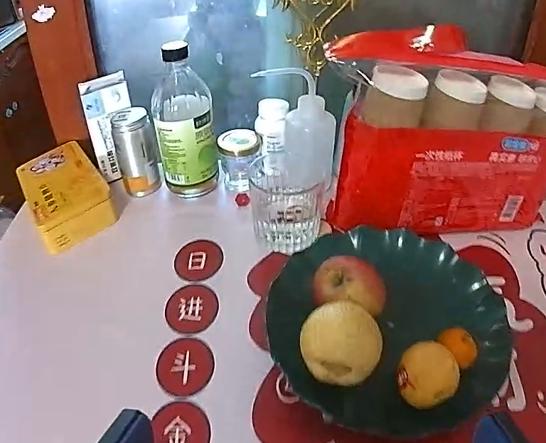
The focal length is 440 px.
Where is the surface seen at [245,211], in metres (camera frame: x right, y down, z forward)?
(-0.034, -0.013, 0.539)

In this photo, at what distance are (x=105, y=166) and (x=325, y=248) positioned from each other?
0.333m

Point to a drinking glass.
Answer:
(286, 215)

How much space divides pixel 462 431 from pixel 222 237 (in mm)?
331

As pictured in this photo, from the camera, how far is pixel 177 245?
1.633ft

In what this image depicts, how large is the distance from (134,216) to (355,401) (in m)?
0.358

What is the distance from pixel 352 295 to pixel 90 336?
10.29 inches

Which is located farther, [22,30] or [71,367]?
[22,30]

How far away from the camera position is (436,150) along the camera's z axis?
412 millimetres

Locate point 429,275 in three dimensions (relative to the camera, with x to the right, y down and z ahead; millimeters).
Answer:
(165, 54, 440)

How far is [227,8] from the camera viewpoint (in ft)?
1.701

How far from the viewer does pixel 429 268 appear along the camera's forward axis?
444 millimetres

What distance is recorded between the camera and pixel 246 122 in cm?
59.1

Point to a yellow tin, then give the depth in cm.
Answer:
(67, 197), 50.3 cm

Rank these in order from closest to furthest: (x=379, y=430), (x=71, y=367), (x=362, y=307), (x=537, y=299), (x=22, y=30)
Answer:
(x=379, y=430) < (x=362, y=307) < (x=71, y=367) < (x=537, y=299) < (x=22, y=30)

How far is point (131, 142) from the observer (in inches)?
20.53

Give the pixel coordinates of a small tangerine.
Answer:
(456,346)

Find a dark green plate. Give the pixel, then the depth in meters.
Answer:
[486,290], 0.407 meters

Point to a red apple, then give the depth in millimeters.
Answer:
(348, 280), 371 millimeters

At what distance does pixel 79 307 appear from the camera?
1.417 ft

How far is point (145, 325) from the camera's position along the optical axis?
1.355 feet

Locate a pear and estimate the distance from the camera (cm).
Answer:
[343, 343], 31.4 cm

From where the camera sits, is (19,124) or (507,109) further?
(19,124)
